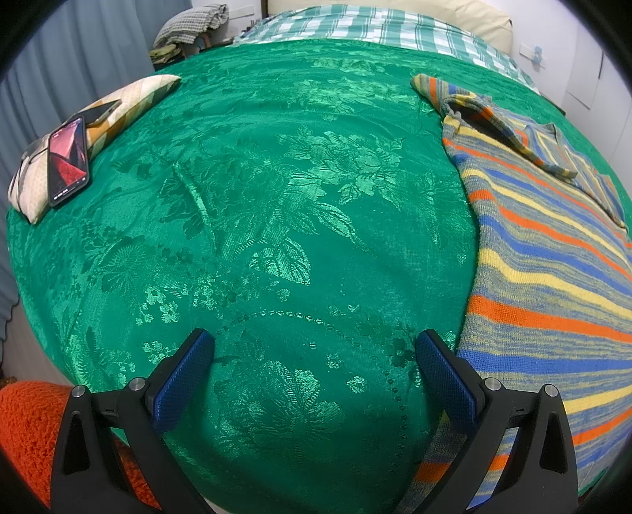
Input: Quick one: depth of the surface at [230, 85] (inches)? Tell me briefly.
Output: Relative to the camera, the surface at [230, 85] sits at a depth of 11.4 inches.
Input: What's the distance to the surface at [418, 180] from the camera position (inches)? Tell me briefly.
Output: The depth of the surface at [418, 180] is 6.0 inches.
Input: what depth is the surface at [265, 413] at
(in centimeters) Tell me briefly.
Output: The range from the camera to the surface at [265, 413] is 8.4 centimeters.
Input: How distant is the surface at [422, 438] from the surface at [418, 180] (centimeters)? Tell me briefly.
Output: The surface at [418, 180] and the surface at [422, 438] sit about 15.4 centimeters from each other.
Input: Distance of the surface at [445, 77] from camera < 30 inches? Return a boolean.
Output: true
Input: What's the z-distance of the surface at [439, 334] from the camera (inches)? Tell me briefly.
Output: The estimated depth of the surface at [439, 334] from the camera is 3.8 inches.
